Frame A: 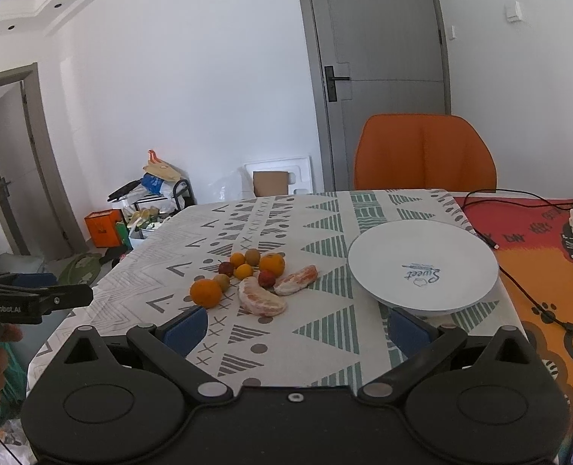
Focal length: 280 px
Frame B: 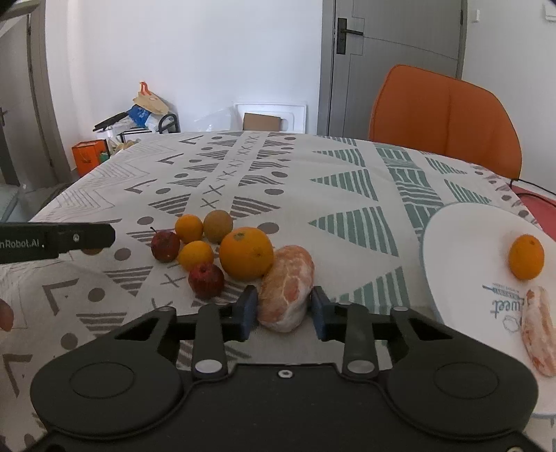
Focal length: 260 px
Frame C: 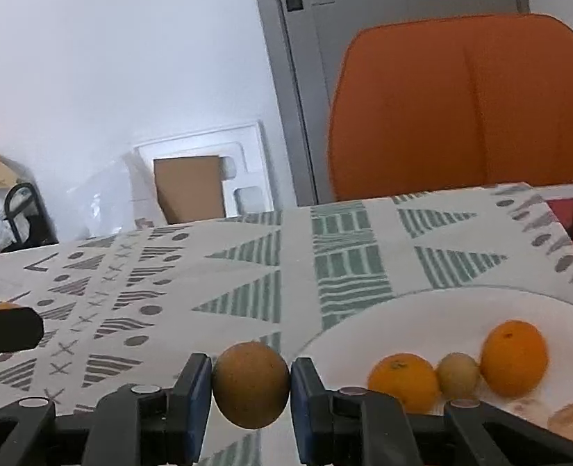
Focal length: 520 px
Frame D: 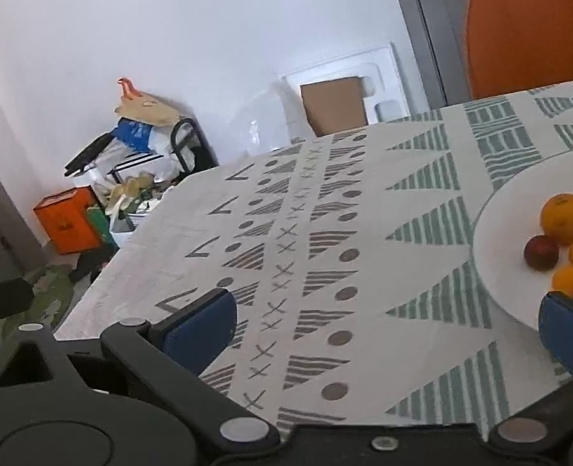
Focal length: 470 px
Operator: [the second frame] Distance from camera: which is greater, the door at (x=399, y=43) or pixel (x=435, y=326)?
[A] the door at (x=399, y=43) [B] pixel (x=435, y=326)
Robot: [A]
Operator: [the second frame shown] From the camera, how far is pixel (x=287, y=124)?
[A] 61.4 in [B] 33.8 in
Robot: [A]
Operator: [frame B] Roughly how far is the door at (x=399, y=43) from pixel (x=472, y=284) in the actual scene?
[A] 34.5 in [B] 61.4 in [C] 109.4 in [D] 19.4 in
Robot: [B]
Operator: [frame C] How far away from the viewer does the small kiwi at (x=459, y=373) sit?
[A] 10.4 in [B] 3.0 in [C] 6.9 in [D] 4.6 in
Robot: [A]
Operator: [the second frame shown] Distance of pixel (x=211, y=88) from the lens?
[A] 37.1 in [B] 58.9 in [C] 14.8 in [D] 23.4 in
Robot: [B]
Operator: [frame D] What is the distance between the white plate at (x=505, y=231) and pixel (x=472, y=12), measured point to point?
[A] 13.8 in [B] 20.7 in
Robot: [B]
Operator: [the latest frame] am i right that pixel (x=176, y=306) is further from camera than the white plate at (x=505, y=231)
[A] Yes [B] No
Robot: [A]
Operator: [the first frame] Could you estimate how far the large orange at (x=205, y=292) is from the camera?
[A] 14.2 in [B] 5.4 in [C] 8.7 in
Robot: [A]
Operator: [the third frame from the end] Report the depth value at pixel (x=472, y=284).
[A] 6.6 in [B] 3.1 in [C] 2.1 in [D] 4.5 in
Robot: [A]
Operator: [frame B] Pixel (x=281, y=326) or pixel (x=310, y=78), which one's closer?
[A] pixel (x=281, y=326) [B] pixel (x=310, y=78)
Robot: [A]
